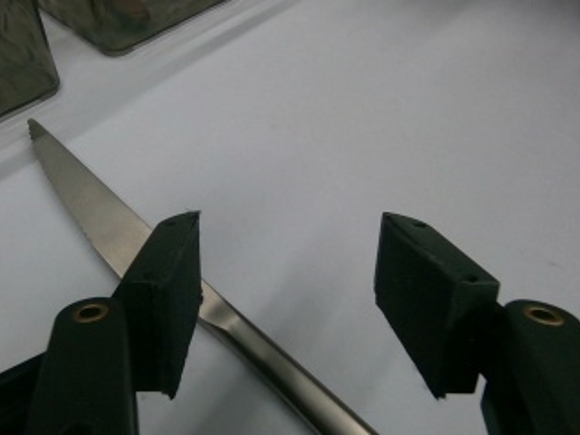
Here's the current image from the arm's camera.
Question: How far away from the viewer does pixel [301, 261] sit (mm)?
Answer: 161

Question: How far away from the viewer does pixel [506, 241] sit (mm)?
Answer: 188

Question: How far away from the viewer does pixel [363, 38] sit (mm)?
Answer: 263

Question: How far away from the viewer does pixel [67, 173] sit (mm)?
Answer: 156

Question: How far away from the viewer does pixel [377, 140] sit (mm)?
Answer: 210

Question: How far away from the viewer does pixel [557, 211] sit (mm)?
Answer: 205

